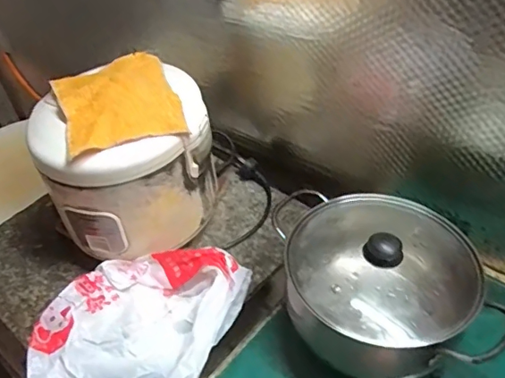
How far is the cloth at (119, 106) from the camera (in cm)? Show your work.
Edge pixels: (66, 131), (181, 103)
True size: about 16.5 cm
Size in the image = sqrt((181 - 66)^2 + (131 - 103)^2) = 118 px
Focal length: about 510 px
Depth = focal length * true size / size in the image = 510 * 16.5 / 118 = 71.3 cm
